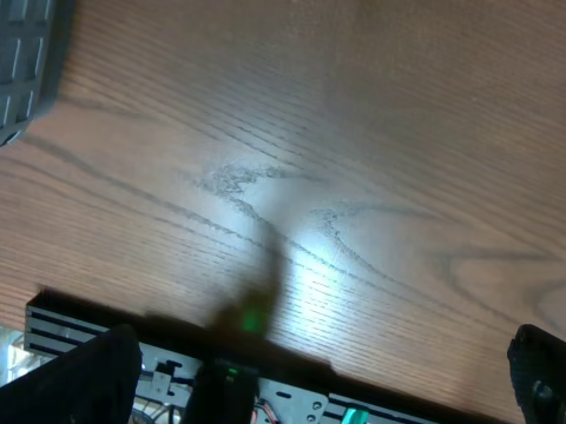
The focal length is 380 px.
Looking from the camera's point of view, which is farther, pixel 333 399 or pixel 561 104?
pixel 333 399

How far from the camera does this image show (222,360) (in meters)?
0.391

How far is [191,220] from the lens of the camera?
35.2cm

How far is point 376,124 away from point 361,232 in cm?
9.6

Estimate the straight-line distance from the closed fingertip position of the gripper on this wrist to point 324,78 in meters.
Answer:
0.240

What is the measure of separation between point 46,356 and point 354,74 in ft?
1.336

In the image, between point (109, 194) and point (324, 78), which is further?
point (109, 194)

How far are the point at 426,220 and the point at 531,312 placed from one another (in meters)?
0.149

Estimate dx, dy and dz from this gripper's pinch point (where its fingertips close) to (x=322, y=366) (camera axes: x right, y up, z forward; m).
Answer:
(0.034, -0.130, 0.307)

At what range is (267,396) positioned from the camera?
1.263ft

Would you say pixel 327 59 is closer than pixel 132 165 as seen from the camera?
Yes

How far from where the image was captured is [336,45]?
28.1 cm

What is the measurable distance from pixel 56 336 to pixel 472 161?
42.4 cm

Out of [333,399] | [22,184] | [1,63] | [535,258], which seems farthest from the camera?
[333,399]

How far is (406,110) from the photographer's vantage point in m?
0.292

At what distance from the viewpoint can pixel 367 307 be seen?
36.7 cm

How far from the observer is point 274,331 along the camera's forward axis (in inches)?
15.37

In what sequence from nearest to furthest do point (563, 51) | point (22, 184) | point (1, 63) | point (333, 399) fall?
point (1, 63) < point (563, 51) < point (22, 184) < point (333, 399)

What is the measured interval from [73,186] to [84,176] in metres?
0.016

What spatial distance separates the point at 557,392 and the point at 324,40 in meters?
0.268

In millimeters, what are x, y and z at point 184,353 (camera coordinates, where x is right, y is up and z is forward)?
(-96, -140, 387)

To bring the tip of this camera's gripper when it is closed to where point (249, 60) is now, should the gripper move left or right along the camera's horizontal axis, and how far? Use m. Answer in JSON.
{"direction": "left", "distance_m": 0.033}

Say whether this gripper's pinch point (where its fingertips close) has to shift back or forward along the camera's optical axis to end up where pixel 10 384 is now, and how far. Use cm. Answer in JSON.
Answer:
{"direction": "back", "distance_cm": 2.3}

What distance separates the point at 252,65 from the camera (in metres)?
0.294

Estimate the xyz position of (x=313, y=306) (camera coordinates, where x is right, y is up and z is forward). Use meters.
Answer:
(0.030, -0.093, 0.373)

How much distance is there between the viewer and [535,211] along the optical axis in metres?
0.310

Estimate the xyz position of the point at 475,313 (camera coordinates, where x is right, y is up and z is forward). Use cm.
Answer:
(18.8, -10.0, 35.6)
